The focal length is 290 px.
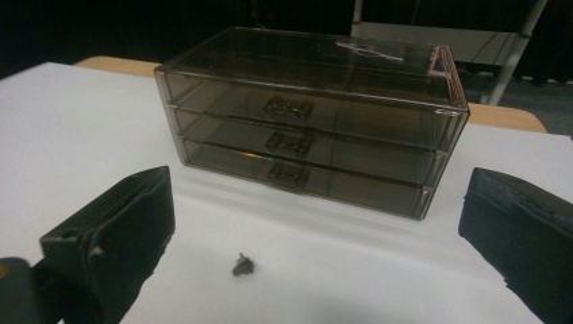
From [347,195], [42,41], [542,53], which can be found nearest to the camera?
[347,195]

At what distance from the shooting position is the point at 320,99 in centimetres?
20.7

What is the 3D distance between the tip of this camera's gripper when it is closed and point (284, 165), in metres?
0.14

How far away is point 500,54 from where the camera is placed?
4.698 ft

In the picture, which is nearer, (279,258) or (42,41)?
(279,258)

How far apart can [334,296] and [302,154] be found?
10.8 cm

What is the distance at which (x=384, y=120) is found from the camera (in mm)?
201

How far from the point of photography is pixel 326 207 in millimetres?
255

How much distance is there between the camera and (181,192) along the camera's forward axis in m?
0.27

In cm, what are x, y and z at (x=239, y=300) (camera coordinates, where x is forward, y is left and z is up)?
(19.5, 3.1, -9.3)

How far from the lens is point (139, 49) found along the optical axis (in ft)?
4.71

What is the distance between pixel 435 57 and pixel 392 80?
4.2 cm

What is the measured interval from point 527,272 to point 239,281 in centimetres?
17.3

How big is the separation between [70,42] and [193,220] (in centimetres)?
124.1

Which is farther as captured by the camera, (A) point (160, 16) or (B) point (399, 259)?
(A) point (160, 16)

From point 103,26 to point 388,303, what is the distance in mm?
1526

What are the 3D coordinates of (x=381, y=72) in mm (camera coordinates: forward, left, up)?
(290, -94, 89)

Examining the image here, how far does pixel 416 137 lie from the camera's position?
0.20 metres

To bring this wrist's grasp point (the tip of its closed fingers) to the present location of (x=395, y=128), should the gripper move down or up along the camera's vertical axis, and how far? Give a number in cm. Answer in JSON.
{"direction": "up", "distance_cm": 2.9}

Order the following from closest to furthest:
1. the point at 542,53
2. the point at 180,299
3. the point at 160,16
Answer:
1. the point at 180,299
2. the point at 160,16
3. the point at 542,53

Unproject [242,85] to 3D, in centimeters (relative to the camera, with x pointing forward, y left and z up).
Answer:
(22.1, 3.3, 5.7)

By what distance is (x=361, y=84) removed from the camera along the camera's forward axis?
0.984 feet

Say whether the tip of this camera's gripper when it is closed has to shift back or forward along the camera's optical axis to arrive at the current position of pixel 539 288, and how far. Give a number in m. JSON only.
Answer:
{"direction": "back", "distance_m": 0.045}

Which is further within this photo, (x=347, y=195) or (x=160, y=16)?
(x=160, y=16)

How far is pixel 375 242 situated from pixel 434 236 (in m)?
0.05

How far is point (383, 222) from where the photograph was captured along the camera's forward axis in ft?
0.79

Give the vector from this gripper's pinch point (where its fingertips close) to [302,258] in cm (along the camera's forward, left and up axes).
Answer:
(10.6, -0.3, -6.5)
